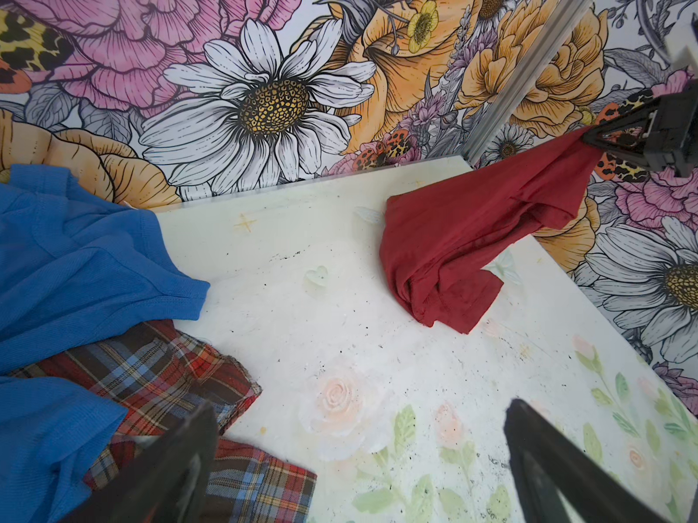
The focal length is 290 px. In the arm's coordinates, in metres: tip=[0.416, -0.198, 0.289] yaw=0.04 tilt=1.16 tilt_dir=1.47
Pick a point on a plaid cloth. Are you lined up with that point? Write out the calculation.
Plaid cloth: at (153, 369)
Going straight down, the gripper lands at: (282, 478)
Error right in the picture ≈ -0.139 m
Error up in the picture ≈ 0.081 m
Picture right, in the arm's axes = (cos(yaw), sin(yaw)) = (cos(0.04), sin(0.04)) = (0.999, 0.040)
Picture up, in the arm's axes = (-sin(yaw), cos(yaw)) = (-0.040, 0.999)
Move = error right * picture right + error up * picture up = -0.139 * (0.999, 0.040) + 0.081 * (-0.040, 0.999) = (-0.142, 0.075) m
Target = tip + move = (0.416, -0.198) + (-0.142, 0.075) = (0.274, -0.123) m
Length of the move = sqrt((-0.142)^2 + 0.075^2) = 0.161 m
Lined up (within 0.02 m)? 0.161 >= 0.02, so no
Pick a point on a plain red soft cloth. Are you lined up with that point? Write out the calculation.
Plain red soft cloth: at (453, 222)
Going straight down, the gripper lands at: (282, 478)
Error right in the picture ≈ 0.191 m
Error up in the picture ≈ 0.279 m
Picture right, in the arm's axes = (cos(yaw), sin(yaw)) = (cos(0.04), sin(0.04)) = (0.999, 0.040)
Picture up, in the arm's axes = (-sin(yaw), cos(yaw)) = (-0.040, 0.999)
Move = error right * picture right + error up * picture up = 0.191 * (0.999, 0.040) + 0.279 * (-0.040, 0.999) = (0.180, 0.286) m
Target = tip + move = (0.416, -0.198) + (0.180, 0.286) = (0.596, 0.088) m
Length of the move = sqrt(0.180^2 + 0.286^2) = 0.338 m
Lined up (within 0.02 m)? 0.338 >= 0.02, so no
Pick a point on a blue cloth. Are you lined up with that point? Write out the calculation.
Blue cloth: at (66, 271)
Going straight down, the gripper lands at: (282, 478)
Error right in the picture ≈ -0.220 m
Error up in the picture ≈ 0.138 m
Picture right, in the arm's axes = (cos(yaw), sin(yaw)) = (cos(0.04), sin(0.04)) = (0.999, 0.040)
Picture up, in the arm's axes = (-sin(yaw), cos(yaw)) = (-0.040, 0.999)
Move = error right * picture right + error up * picture up = -0.220 * (0.999, 0.040) + 0.138 * (-0.040, 0.999) = (-0.225, 0.129) m
Target = tip + move = (0.416, -0.198) + (-0.225, 0.129) = (0.191, -0.069) m
Length of the move = sqrt((-0.225)^2 + 0.129^2) = 0.259 m
Lined up (within 0.02 m)? 0.259 >= 0.02, so no
